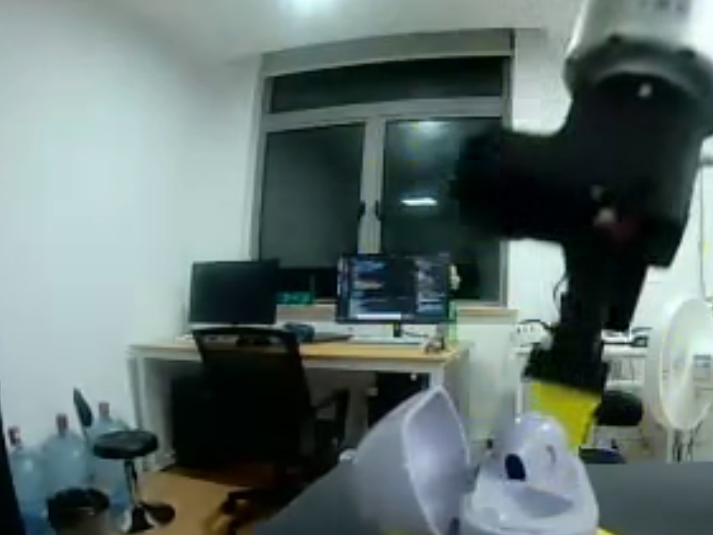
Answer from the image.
Would you say pixel x=168, y=488 lies more than 1.6 metres from where the camera is?
yep

is pixel x=303, y=302 closer than 2 metres to the camera
nope

Now find how far pixel x=117, y=155 is from pixel x=290, y=67.
Approximately 1.34 metres.

Is pixel x=290, y=67 in excess of 2 metres from the lens?
yep

If I'm looking through this camera, how far away is pixel x=117, y=155?
Roughly 2.56 metres.

depth check: pixel x=270, y=310 vs pixel x=343, y=348, which is farther
Farther: pixel x=270, y=310

